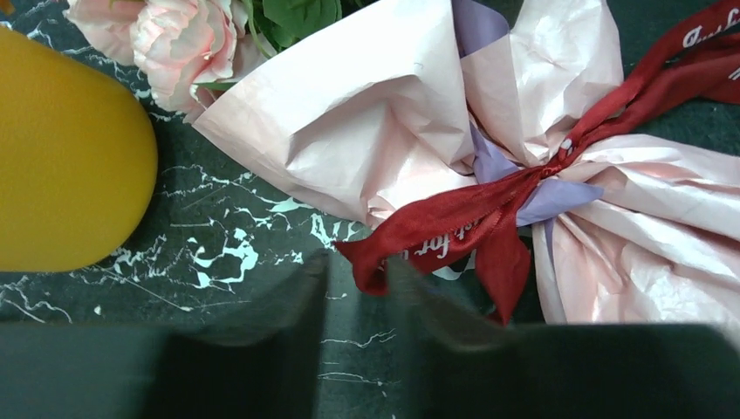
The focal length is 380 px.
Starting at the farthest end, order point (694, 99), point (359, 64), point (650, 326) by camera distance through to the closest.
point (694, 99) → point (359, 64) → point (650, 326)

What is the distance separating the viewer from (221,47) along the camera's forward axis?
0.490 ft

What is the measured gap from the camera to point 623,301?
135mm

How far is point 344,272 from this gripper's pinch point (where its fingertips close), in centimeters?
5.4

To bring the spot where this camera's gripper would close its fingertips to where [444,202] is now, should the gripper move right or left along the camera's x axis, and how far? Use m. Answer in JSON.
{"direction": "right", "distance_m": 0.033}

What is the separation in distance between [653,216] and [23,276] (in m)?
0.340

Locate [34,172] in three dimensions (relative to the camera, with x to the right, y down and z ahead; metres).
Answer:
(-0.139, -0.017, 0.157)

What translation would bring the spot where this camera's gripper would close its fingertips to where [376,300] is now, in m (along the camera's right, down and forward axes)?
(0.009, 0.028, 0.047)

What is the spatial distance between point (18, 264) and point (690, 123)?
335 mm

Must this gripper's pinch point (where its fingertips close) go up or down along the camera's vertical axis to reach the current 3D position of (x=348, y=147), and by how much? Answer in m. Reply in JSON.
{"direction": "up", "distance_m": 0.042}

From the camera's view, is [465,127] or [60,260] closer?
[465,127]

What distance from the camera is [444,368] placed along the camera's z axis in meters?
0.047

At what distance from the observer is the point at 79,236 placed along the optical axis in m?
0.191

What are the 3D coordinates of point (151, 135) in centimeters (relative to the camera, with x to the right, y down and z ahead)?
(-12.3, -4.5, 21.7)

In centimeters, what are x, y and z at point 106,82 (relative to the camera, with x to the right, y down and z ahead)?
(-13.9, -7.1, 20.2)

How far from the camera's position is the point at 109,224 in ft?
0.655

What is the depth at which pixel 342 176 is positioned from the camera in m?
0.143

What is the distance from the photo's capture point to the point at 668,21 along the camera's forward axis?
0.185 meters

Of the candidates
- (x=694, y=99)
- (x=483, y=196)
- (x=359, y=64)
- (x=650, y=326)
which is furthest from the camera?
(x=694, y=99)

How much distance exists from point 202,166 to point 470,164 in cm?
15.9

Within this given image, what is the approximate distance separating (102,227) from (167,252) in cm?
3.7

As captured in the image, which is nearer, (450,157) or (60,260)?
(450,157)

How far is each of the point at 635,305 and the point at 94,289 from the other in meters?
0.280

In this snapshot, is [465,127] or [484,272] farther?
[484,272]

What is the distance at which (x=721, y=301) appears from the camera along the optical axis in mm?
117

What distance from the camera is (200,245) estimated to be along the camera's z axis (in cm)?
22.0

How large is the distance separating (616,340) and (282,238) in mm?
190
